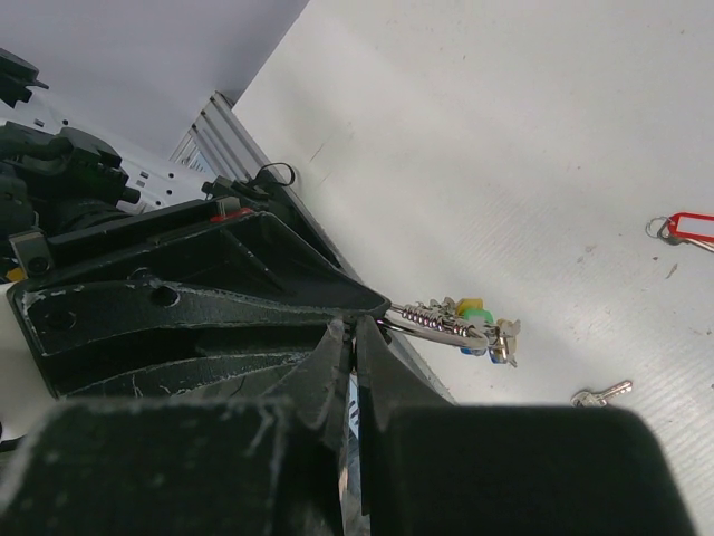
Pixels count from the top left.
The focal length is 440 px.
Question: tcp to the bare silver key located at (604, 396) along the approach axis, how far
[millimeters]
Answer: 78 millimeters.

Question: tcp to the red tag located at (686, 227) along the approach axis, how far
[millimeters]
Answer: 184 millimeters.

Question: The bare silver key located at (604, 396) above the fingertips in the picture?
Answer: No.

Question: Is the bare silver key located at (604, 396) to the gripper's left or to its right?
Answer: Right.

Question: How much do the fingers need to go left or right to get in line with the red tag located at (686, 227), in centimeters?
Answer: 28.4 centimeters to the right.

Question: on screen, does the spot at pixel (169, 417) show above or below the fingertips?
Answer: Below.

